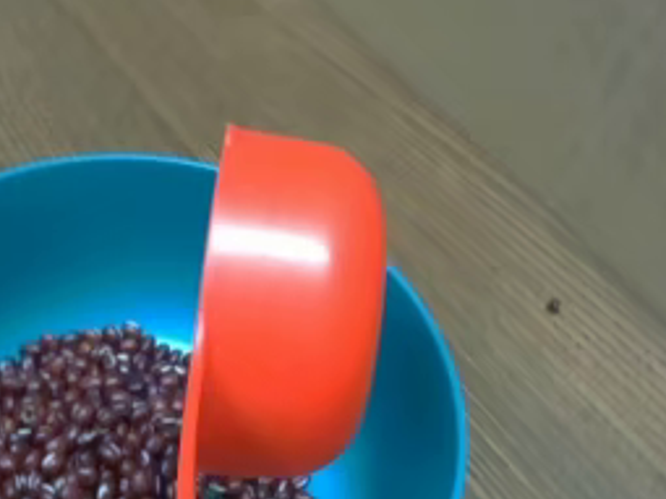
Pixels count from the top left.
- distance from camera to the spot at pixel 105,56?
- about 49.2 cm
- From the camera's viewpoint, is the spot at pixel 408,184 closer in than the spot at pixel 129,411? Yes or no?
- no
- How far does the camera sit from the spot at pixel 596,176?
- about 46.1 cm
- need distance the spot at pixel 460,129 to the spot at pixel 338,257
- about 40.9 cm
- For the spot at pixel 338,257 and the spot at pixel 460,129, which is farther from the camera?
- the spot at pixel 460,129
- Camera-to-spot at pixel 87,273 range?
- about 28.5 cm
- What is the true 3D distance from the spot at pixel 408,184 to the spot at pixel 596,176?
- about 9.4 cm
